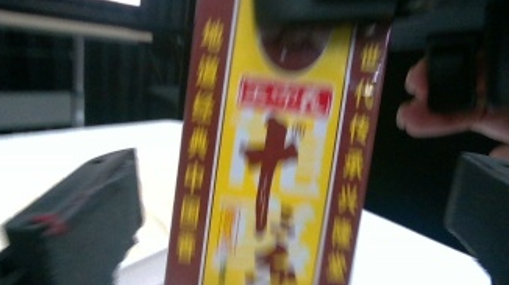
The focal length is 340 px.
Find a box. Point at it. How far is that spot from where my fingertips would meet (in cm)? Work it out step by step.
Where the fingertips would meet: pixel (292, 177), depth ≈ 11.4 cm
Box: pixel (284, 83), depth ≈ 9.1 cm
Ahead = object depth - fingertip depth = 9.1 - 11.4 = -2.3 cm
Right of the fingertips ≈ -0.4 cm
Down from the fingertips ≈ -2.7 cm
Straight-line distance = sqrt(ahead^2 + right^2 + down^2) = sqrt((-2.3)^2 + (-0.4)^2 + (-2.7)^2) = 3.6 cm
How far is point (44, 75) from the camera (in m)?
1.77
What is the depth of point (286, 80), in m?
0.09
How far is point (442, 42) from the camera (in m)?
0.13
